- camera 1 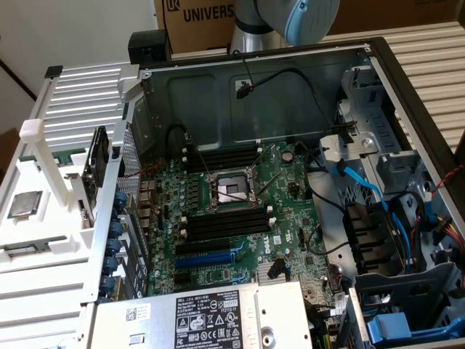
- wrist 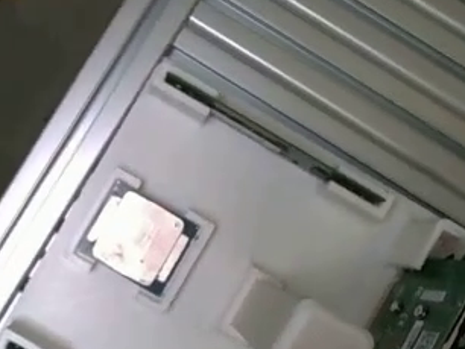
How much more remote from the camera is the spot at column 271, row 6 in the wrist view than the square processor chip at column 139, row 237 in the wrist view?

4.9 cm

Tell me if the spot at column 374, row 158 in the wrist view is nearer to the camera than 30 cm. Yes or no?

no

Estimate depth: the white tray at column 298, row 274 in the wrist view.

34.5 cm

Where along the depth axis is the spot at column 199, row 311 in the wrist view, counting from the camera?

33.5 cm

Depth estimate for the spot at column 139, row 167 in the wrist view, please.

34.0 cm

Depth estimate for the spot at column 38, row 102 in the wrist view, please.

118.3 cm

